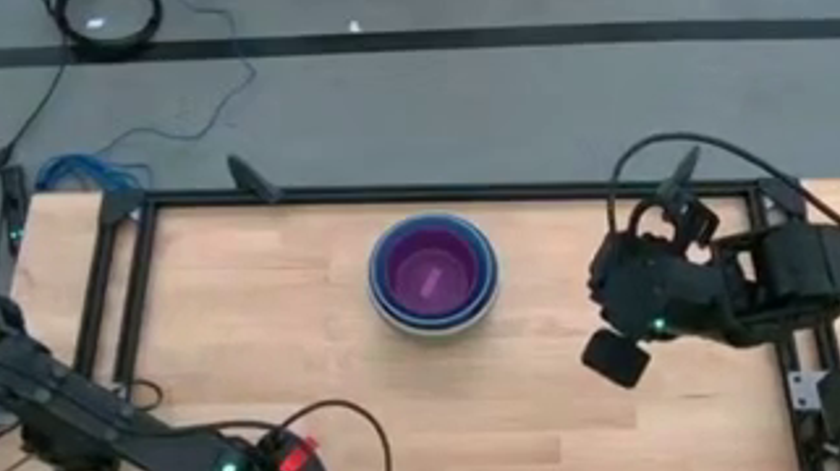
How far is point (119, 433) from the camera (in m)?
0.668
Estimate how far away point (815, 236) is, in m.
0.624
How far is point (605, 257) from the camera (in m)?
0.718
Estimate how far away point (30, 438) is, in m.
0.886
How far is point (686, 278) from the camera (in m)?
0.621
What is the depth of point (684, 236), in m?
0.771
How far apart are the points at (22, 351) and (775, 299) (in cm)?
57.6
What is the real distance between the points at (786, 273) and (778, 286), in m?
0.011
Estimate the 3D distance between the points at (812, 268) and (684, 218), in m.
0.166
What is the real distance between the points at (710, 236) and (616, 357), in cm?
14.5
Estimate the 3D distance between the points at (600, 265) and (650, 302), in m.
0.096
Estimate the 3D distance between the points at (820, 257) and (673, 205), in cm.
17.2
